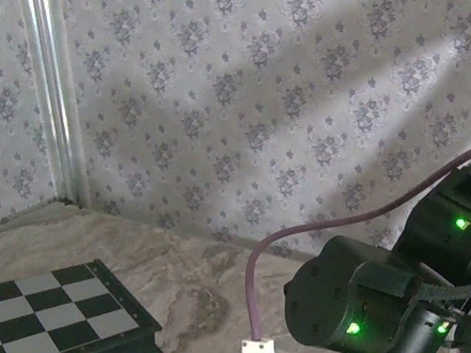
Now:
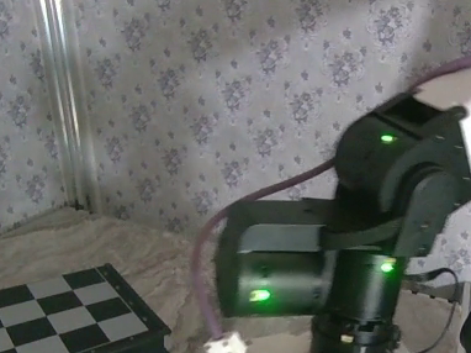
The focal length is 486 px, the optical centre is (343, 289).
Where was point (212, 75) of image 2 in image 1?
[203, 69]
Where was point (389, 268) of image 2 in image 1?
moved
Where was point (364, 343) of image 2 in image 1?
moved
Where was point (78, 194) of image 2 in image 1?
[67, 189]
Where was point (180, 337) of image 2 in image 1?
[171, 333]
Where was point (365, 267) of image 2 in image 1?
moved
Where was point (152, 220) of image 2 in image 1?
[142, 215]
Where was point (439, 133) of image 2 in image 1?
moved
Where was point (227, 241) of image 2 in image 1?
moved
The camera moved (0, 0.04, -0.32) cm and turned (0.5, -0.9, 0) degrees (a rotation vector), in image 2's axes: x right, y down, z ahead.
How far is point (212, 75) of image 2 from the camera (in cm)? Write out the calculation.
Match in image 1: (203, 69)
Lens distortion: small
With the camera's turn undone = (203, 69) rotated by (-0.5, 0.9, 0) degrees = (212, 75)
Disparity in x = 212 - 212 = 0 px, too small to triangulate
Depth ≈ 76.6 cm
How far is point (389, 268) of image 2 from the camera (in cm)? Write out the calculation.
Match in image 1: it moved, so can't triangulate
Depth ≈ 30.8 cm
